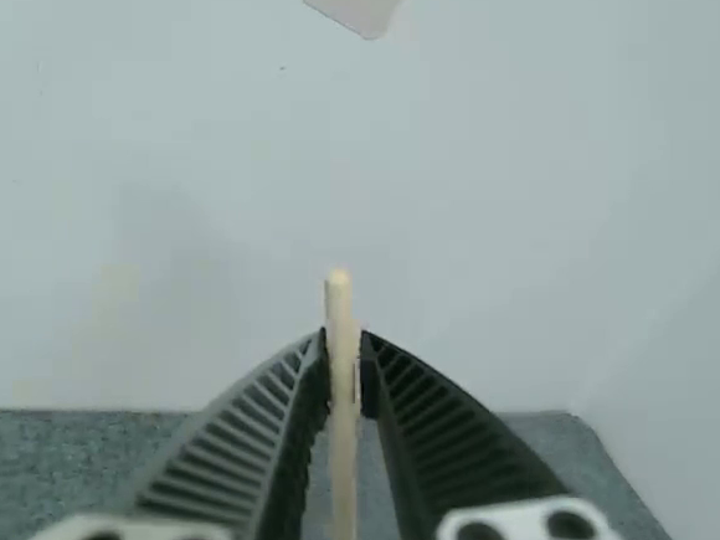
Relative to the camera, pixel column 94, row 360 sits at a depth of 0.43 m.
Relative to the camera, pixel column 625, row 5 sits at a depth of 0.39 m.
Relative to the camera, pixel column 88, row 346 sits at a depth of 0.42 m.
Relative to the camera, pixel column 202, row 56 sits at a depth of 0.32 m.
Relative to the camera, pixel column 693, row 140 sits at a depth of 0.51 m.
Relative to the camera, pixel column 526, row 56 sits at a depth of 0.39 m.
